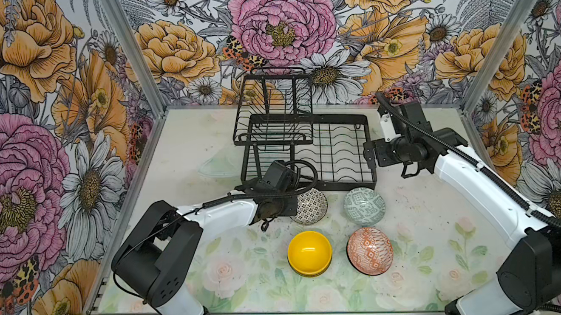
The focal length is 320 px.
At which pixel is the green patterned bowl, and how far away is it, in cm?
(364, 206), 95.8 cm
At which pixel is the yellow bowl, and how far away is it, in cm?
(311, 255), 83.2 cm
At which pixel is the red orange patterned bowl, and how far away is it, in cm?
(369, 251), 86.4 cm
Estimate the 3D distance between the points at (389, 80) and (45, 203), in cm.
107.1
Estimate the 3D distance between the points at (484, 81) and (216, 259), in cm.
107.0
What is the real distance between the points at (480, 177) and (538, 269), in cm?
14.6
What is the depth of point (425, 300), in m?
0.812
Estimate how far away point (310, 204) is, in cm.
95.6
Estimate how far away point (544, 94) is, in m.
0.894
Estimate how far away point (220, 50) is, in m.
1.087
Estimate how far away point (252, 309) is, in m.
0.792
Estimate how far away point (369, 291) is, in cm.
82.4
